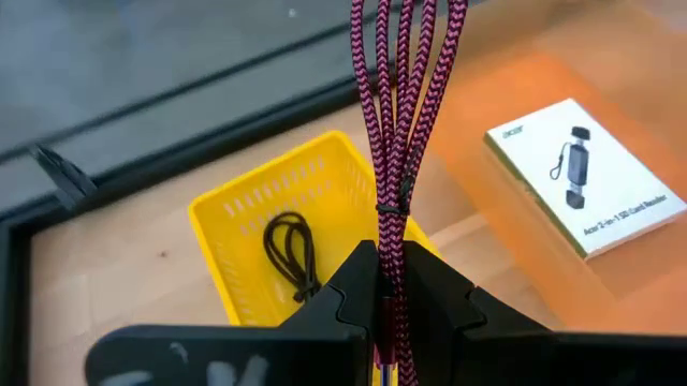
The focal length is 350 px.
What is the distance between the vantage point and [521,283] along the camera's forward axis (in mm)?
238

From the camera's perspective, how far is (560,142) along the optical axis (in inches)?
11.15

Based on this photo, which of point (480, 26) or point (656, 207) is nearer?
point (656, 207)

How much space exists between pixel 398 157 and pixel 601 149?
0.856ft

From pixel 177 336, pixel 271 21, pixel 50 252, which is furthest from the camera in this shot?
pixel 271 21

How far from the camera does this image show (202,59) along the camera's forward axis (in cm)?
155.1

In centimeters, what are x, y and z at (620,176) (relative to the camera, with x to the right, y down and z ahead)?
(21.1, -1.5, 26.5)

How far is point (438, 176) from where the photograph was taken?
0.288 meters

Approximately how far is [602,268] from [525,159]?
0.095 m

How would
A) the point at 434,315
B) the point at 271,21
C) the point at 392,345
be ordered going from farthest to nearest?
1. the point at 271,21
2. the point at 392,345
3. the point at 434,315

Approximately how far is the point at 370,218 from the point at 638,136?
9.39 inches

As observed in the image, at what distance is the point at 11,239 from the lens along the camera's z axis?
259 millimetres

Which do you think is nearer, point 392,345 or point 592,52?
point 392,345

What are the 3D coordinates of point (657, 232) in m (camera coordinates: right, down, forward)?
(0.227, 0.026, 0.251)

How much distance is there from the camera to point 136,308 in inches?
9.60

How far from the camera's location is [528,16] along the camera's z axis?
31.7 centimetres

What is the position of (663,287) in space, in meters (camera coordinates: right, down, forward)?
(0.213, 0.062, 0.231)

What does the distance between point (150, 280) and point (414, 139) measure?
237 millimetres

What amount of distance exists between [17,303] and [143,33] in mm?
1837

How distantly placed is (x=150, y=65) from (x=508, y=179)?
5.641ft

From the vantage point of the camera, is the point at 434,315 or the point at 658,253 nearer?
the point at 434,315

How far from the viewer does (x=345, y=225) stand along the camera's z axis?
0.266 metres

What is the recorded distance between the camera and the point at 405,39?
10.4cm
